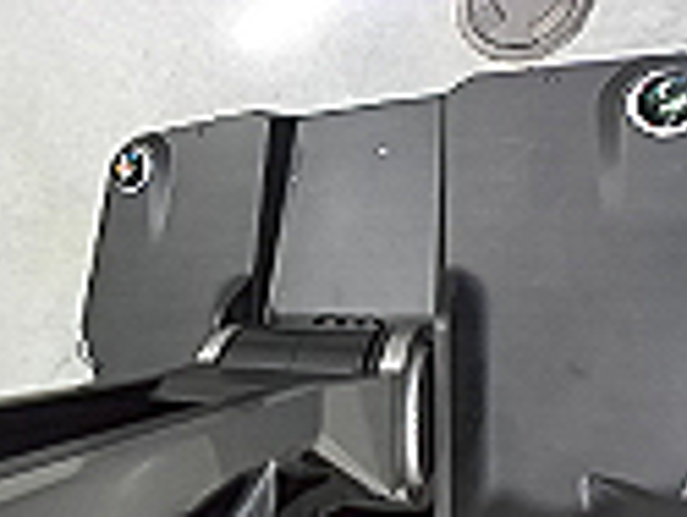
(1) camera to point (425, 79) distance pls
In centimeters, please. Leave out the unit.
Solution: 75.8
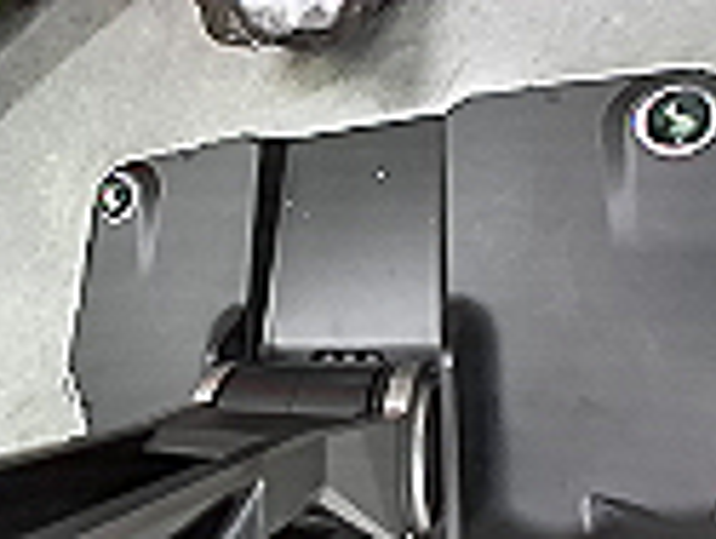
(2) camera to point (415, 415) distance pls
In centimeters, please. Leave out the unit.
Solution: 33.6
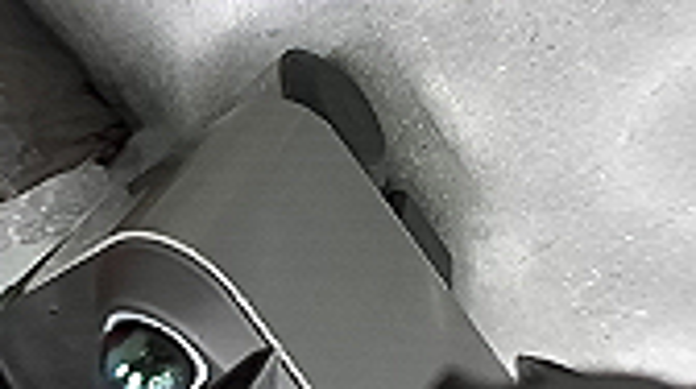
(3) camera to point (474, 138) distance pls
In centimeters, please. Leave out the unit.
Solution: 36.6
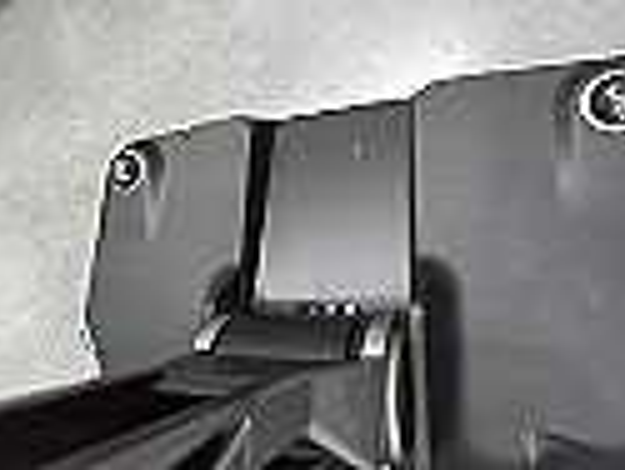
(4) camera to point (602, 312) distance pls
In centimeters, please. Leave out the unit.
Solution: 35.5
